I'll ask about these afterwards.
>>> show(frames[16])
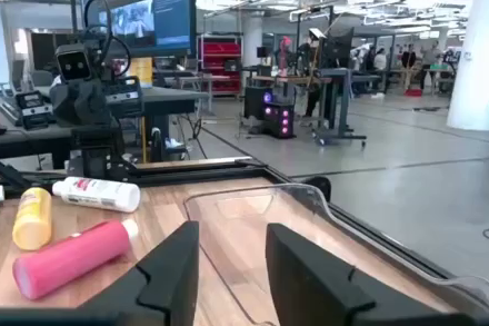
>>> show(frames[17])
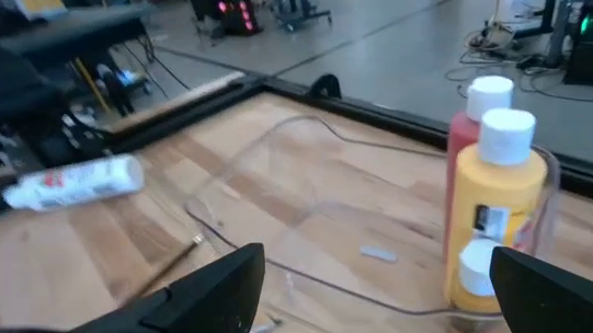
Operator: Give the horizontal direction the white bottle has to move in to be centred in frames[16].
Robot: Right
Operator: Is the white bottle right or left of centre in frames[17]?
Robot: Left
